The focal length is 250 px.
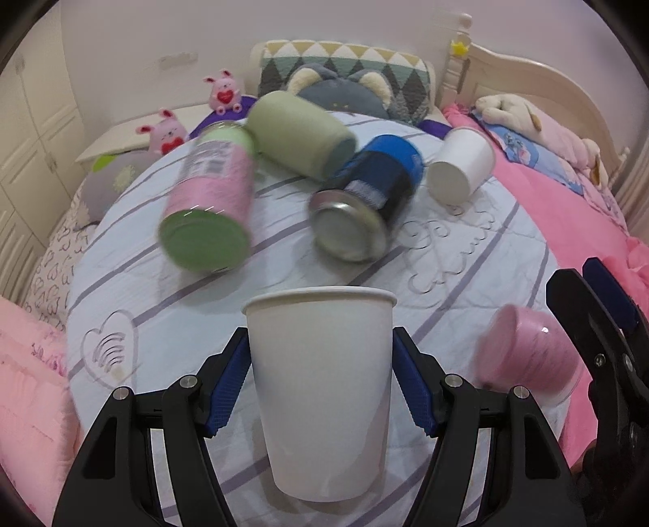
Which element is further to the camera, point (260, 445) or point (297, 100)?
point (297, 100)

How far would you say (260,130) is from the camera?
0.224 m

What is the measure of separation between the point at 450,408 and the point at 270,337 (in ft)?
0.227

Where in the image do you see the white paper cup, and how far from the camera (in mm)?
[320, 389], 82 mm

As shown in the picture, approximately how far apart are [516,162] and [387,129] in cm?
73.1

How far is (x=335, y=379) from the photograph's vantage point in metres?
0.082

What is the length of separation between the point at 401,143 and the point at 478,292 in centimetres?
14.5

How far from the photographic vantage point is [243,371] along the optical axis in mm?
100

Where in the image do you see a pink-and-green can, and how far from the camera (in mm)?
(207, 206), 132 mm

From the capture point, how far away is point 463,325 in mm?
164

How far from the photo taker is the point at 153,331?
146 mm

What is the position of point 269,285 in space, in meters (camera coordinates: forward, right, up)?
(0.176, -0.035, -0.013)

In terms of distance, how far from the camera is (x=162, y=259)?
0.596 ft

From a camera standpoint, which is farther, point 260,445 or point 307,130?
point 307,130

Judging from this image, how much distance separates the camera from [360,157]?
182mm

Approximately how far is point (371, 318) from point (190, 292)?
138 millimetres

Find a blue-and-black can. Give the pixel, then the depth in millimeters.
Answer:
[365, 199], 149 millimeters

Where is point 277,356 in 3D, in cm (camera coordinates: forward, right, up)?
(8.9, -1.6, -3.4)

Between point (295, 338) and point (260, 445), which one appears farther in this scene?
point (260, 445)

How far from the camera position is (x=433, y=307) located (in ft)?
0.568
